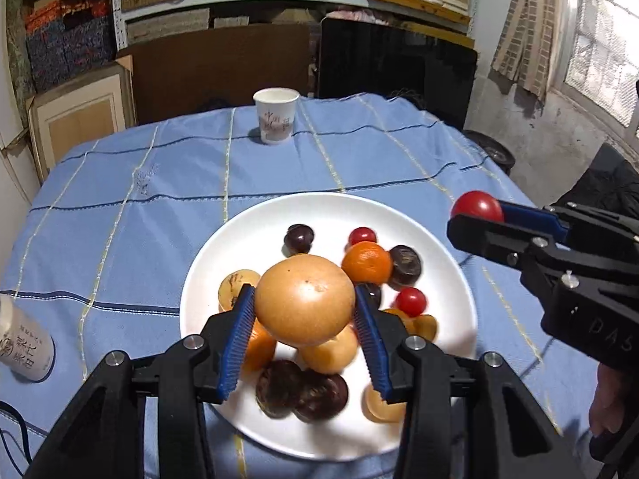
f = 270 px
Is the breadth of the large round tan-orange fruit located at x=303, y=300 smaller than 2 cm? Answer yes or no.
No.
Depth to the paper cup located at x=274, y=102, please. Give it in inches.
15.0 in.
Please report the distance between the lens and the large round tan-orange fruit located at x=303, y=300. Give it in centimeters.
10.0 cm.
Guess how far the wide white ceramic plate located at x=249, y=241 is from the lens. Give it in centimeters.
26.5 cm.
